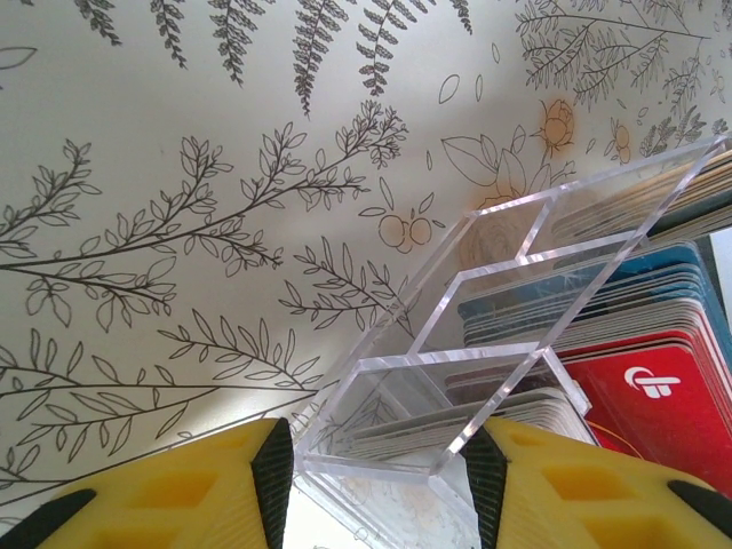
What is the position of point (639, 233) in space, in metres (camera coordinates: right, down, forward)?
(0.058, -0.009, 0.095)

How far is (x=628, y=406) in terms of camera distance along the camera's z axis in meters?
0.097

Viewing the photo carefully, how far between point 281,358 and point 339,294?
0.023m

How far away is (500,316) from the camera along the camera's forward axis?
10.7 centimetres

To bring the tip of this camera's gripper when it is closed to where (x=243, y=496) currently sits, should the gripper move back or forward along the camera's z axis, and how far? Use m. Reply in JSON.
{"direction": "back", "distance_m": 0.030}

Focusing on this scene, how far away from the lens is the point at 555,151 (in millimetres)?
168

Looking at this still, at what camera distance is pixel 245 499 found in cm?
6.4

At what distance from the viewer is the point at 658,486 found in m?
0.061

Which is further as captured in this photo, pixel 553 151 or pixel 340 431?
pixel 553 151

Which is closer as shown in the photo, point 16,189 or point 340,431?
point 16,189

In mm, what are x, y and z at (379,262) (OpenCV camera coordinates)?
(3, -4, 127)

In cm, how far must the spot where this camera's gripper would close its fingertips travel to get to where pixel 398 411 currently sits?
2.2

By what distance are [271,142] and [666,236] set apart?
0.312 feet

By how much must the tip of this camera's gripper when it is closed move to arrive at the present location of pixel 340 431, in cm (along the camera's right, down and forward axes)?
(-1.0, 0.7, 2.4)

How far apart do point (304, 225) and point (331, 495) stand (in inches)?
2.90

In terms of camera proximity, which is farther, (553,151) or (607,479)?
(553,151)

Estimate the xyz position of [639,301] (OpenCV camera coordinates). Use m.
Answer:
(0.057, 0.006, 0.094)

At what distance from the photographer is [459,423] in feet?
0.295

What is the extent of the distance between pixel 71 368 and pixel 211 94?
66 millimetres

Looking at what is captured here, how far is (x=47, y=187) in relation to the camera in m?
0.086

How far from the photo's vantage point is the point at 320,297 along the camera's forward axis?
0.387 feet

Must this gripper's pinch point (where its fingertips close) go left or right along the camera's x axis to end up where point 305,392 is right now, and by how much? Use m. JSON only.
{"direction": "left", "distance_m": 0.019}

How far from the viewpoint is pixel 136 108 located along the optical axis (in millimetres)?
93

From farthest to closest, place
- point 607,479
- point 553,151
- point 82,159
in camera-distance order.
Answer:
1. point 553,151
2. point 82,159
3. point 607,479

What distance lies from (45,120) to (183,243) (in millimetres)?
34

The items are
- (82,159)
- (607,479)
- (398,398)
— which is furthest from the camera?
(398,398)
